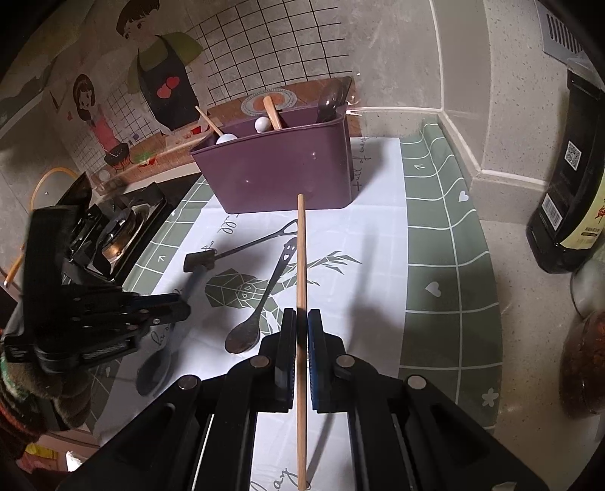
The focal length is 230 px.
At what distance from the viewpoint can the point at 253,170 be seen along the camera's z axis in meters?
0.25

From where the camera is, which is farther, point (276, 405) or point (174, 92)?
point (174, 92)

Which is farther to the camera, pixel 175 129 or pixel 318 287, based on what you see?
pixel 175 129

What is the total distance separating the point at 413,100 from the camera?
291mm

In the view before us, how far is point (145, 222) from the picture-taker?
1.197 ft

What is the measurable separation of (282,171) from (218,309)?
0.16 metres

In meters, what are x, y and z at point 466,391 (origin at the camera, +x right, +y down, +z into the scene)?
(0.117, 0.096, 0.114)

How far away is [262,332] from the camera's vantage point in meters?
0.20

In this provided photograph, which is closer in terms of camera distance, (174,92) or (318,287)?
(318,287)

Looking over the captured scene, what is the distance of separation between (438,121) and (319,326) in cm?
37.0

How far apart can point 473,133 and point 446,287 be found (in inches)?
7.00

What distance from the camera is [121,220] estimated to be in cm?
37.1

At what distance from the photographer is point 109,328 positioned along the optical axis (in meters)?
0.11

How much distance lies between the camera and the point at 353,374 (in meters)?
0.07

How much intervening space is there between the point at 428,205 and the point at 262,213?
20.6 centimetres

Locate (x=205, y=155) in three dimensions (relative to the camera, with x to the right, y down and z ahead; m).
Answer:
(-0.114, -0.119, 0.240)

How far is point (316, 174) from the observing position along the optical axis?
9.28 inches
